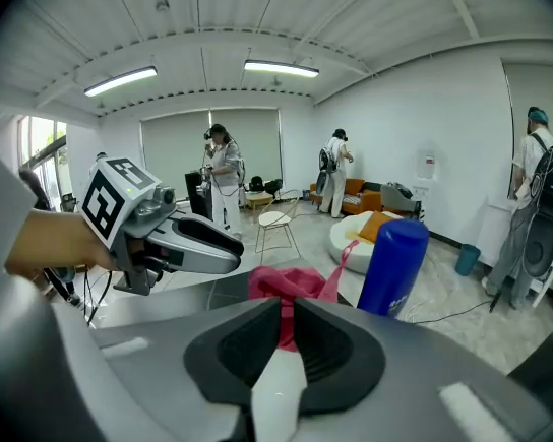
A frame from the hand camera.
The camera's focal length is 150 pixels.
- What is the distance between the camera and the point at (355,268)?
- Approximately 127.3 centimetres.
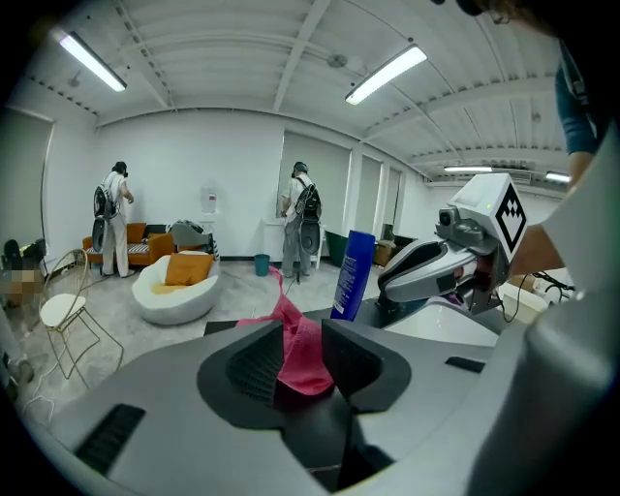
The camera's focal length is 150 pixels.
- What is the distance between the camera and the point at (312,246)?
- Approximately 196.2 centimetres.
